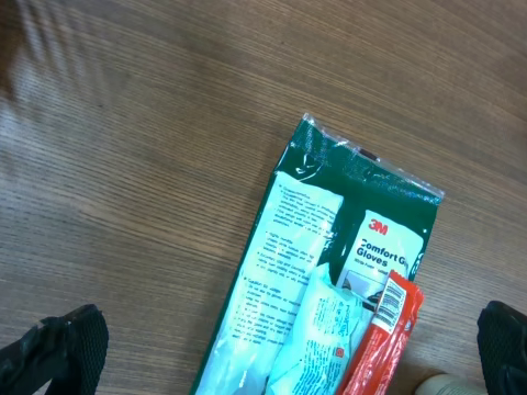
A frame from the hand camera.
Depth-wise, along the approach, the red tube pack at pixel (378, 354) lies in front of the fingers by 82 millimeters.
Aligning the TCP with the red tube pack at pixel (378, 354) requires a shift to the right.
